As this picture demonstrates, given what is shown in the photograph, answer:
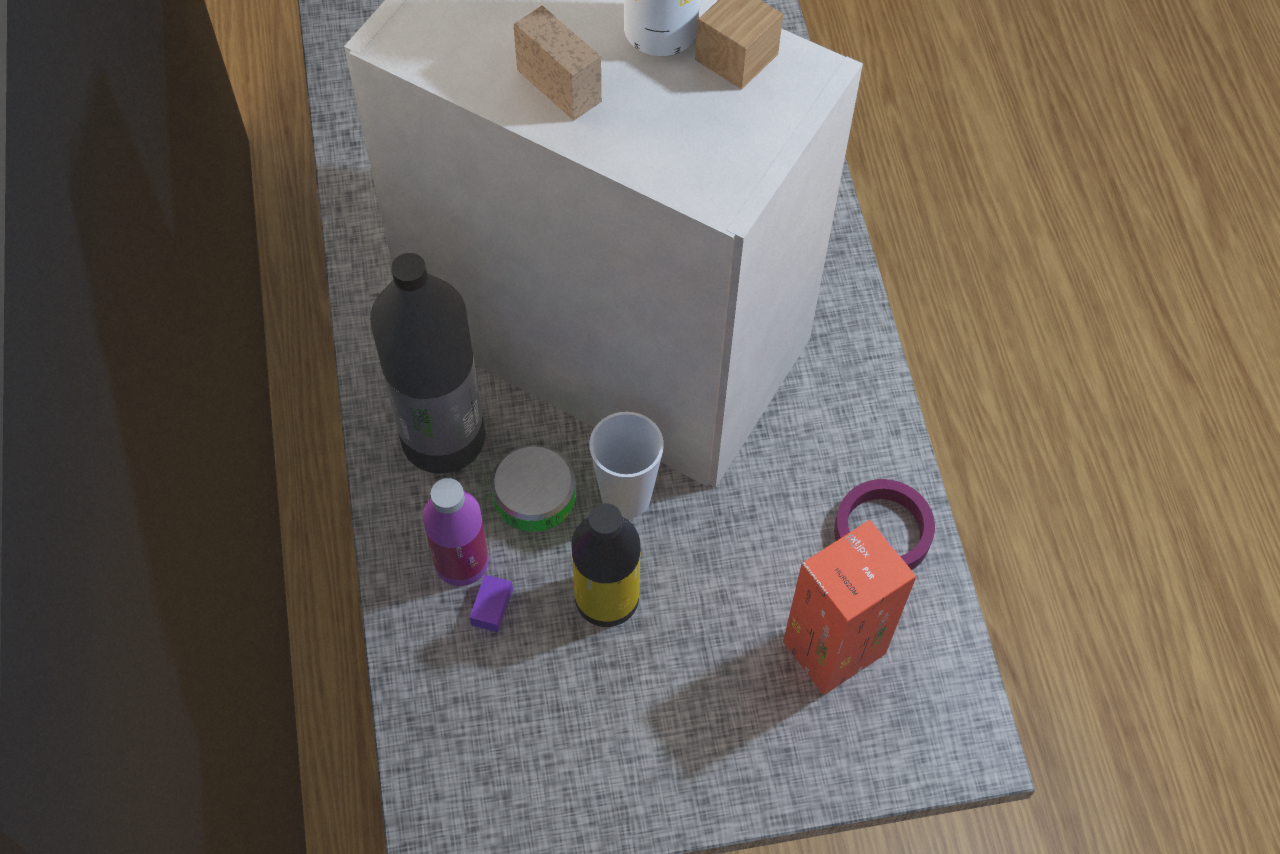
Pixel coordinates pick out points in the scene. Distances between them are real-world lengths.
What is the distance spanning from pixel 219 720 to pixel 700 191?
939 mm

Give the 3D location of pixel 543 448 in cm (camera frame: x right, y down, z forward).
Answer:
(-9.8, 2.2, 164.8)

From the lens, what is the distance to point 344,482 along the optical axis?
2.68 m

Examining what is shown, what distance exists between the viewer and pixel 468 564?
1.57 m

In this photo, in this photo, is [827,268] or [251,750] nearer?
[827,268]

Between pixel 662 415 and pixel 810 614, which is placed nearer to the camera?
pixel 810 614

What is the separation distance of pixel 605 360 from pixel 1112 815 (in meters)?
1.30

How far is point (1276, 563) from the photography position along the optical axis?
2622mm

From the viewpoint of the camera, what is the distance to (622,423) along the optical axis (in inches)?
62.58

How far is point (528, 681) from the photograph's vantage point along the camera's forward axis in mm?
1566

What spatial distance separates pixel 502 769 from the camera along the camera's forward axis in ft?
5.00

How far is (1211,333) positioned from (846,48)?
87.8cm

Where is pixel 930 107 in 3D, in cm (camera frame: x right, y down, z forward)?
(54.8, -60.3, 306.7)

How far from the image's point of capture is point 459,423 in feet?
5.24

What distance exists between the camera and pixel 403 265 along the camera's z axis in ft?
4.66

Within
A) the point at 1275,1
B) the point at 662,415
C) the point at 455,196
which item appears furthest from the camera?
the point at 1275,1

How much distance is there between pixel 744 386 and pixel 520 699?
36.9 centimetres
